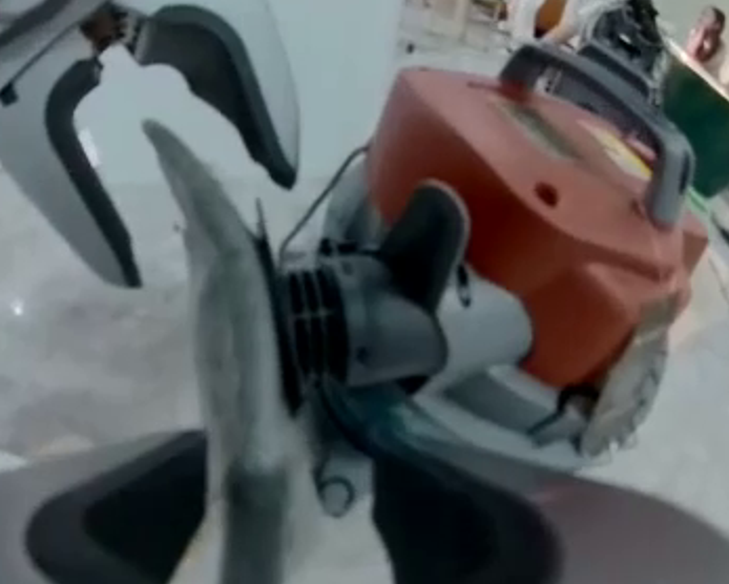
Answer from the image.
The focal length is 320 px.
point-to-point distance the spot at (246, 19)–the ribbed collar at (311, 318)	121 mm.
the ribbed collar at (311, 318) z-depth	121 mm.
camera range to the spot at (490, 272)	133 mm.
